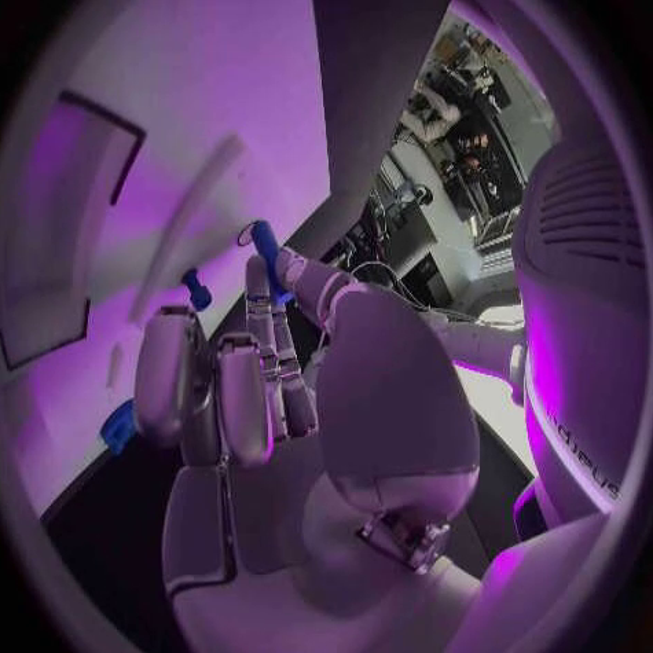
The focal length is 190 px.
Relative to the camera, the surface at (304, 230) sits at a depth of 0.242m.
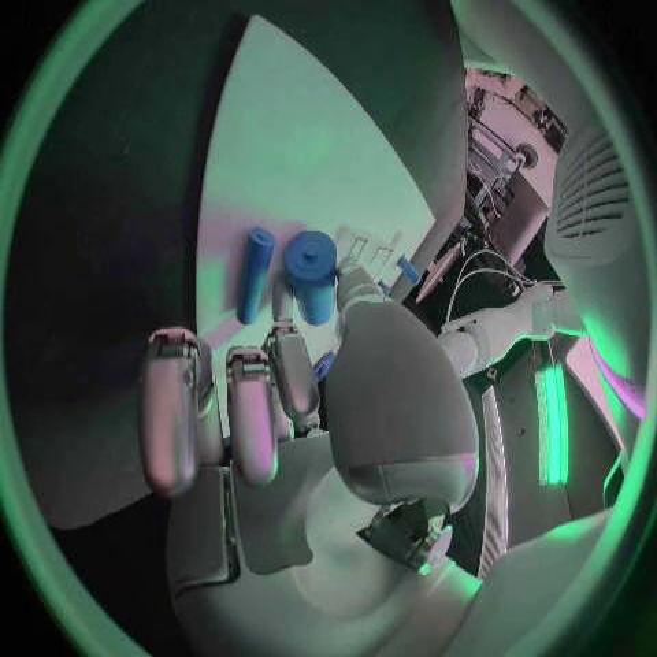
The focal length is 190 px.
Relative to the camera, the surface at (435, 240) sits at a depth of 0.427m.
